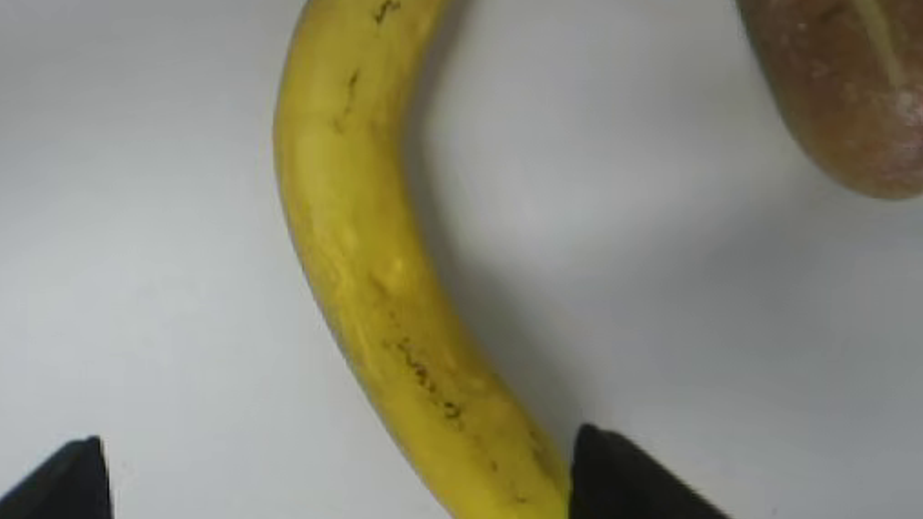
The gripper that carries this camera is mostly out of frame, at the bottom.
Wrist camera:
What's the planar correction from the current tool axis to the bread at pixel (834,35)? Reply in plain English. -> 11.9 centimetres right and 4.5 centimetres up to line up with the bread at pixel (834,35).
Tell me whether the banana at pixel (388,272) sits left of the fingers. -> nope
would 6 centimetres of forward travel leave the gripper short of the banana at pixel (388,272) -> yep
